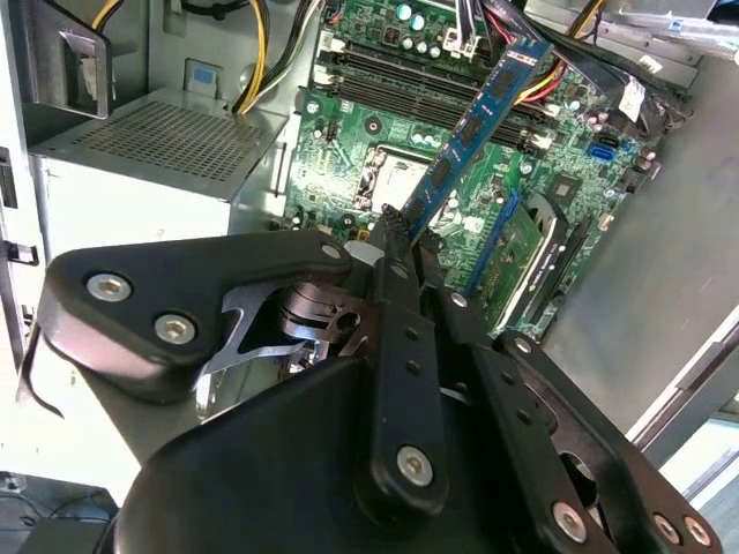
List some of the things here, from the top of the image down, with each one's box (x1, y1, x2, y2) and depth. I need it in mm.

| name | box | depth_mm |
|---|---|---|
| green expansion card | [283, 0, 656, 339] | 296 |
| yellow cable | [239, 0, 267, 114] | 278 |
| blue cable | [463, 189, 521, 297] | 352 |

